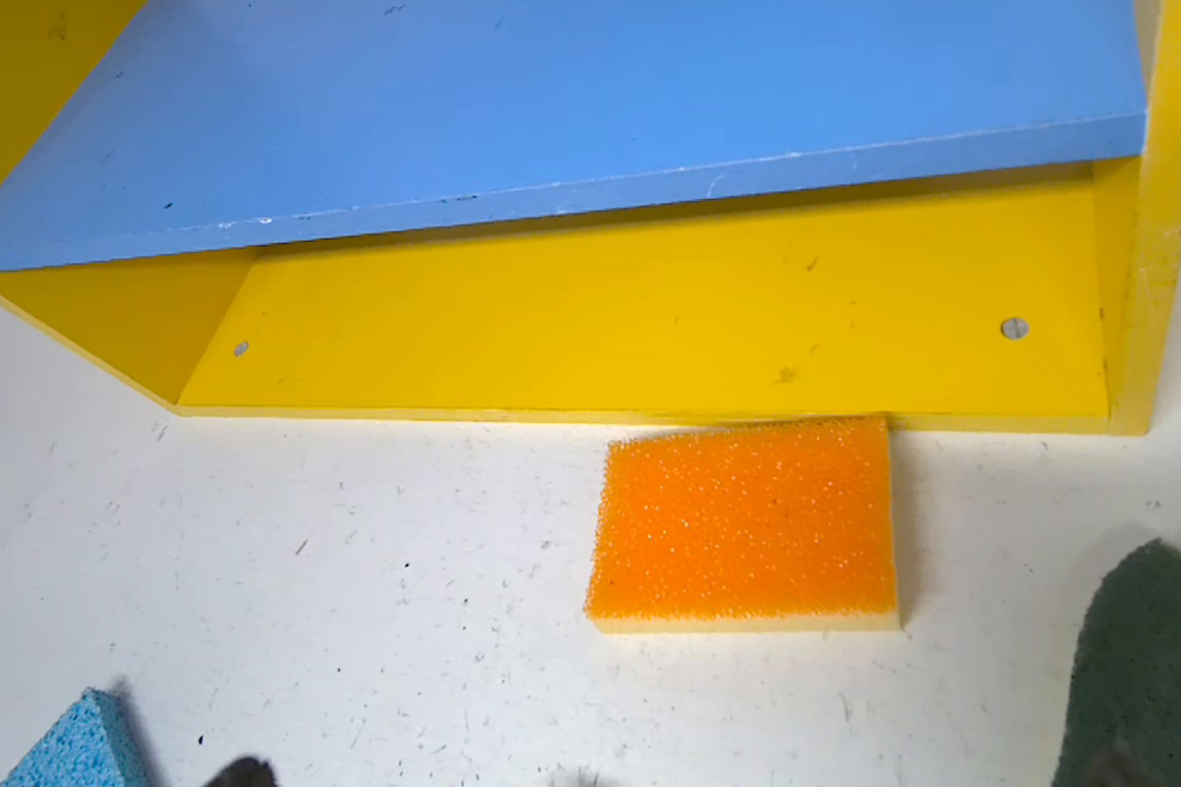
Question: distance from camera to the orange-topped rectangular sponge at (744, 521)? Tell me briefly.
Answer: About 300 millimetres.

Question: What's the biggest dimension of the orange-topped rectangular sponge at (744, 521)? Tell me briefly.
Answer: It's 112 millimetres long.

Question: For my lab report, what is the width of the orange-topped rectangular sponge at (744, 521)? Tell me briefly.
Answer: Around 71 millimetres across.

